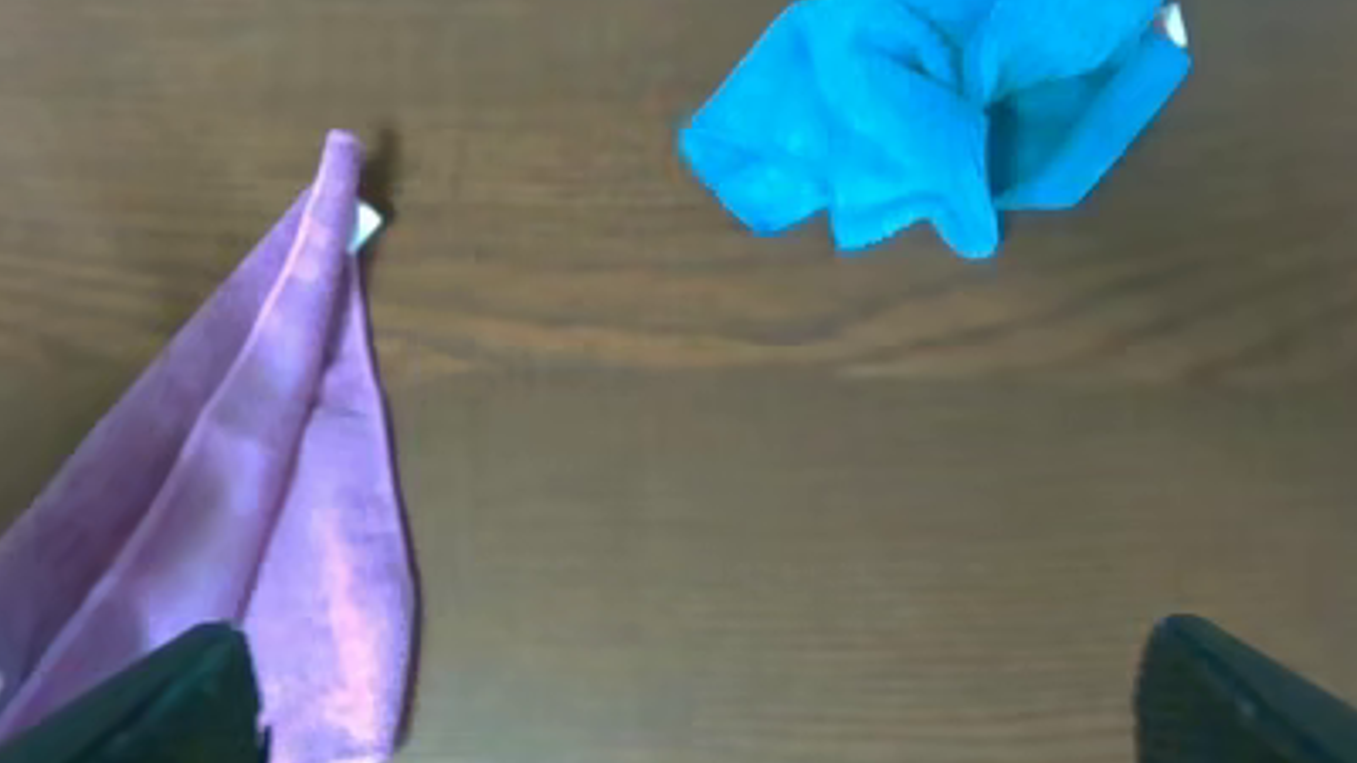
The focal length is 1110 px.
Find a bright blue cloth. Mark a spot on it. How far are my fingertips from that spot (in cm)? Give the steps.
Where the fingertips would meet: pixel (680, 704), depth ≈ 9.5 cm
Bright blue cloth: pixel (944, 89), depth ≈ 43.5 cm
Ahead = object depth - fingertip depth = 43.5 - 9.5 = 34.0 cm
Right of the fingertips ≈ 10.4 cm
Down from the fingertips ≈ -11.8 cm
Straight-line distance = √(ahead² + right² + down²) = √(34.0² + 10.4² + (-11.8)²) = 37.5 cm
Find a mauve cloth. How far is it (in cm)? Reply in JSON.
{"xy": [212, 513], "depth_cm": 44.7}
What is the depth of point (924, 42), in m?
0.439
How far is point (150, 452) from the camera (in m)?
0.461
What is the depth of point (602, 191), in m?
0.494
